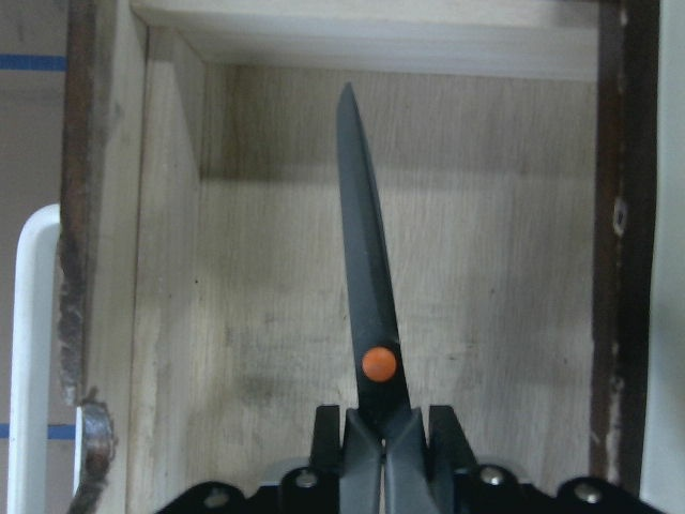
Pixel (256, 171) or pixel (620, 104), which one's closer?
Pixel (620, 104) is closer to the camera.
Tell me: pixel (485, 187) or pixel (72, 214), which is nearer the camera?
Pixel (72, 214) is closer.
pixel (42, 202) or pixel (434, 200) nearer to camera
Pixel (434, 200), I think.
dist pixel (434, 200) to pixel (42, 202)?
Best guess: 10.4 inches.
